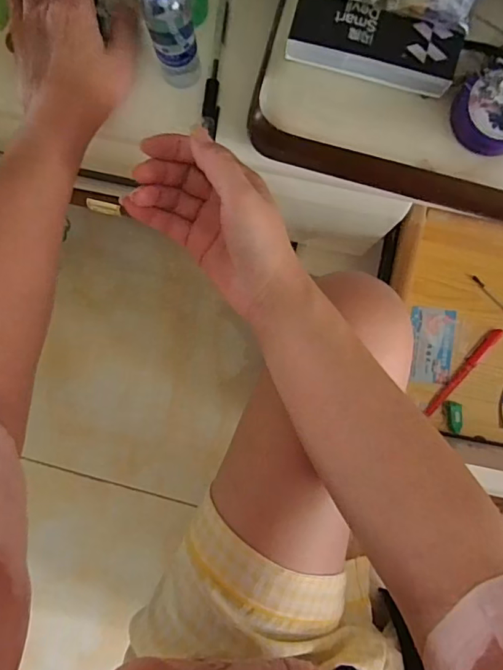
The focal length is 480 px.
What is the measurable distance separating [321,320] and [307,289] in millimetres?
21

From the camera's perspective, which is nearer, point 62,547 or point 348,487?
point 348,487

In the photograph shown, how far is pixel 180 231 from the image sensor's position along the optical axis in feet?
1.149

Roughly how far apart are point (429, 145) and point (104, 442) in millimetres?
679

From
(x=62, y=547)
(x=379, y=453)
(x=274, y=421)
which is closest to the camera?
(x=379, y=453)

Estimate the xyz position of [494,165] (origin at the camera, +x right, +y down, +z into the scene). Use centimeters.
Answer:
(16.1, -11.3, 31.5)

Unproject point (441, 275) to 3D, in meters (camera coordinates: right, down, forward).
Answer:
(0.225, -0.070, 0.564)

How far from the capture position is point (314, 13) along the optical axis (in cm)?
29.7

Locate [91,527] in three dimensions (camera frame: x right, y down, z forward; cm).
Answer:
(-26.1, 31.3, 77.7)

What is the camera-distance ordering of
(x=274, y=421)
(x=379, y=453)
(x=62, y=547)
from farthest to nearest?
(x=62, y=547), (x=274, y=421), (x=379, y=453)

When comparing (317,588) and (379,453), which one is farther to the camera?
(317,588)

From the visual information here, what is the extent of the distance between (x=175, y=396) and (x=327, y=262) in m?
0.355

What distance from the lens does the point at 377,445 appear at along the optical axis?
0.279 meters

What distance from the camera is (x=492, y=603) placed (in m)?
0.243

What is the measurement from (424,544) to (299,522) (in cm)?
11.4

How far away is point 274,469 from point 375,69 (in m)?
0.281

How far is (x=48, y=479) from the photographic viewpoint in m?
0.777

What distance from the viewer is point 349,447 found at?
0.287 meters

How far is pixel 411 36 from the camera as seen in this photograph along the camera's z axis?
0.293 meters

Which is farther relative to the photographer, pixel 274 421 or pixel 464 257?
pixel 464 257

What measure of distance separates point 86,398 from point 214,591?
1.679 feet

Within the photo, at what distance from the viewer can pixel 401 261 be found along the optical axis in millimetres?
516

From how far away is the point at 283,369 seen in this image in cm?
30.7
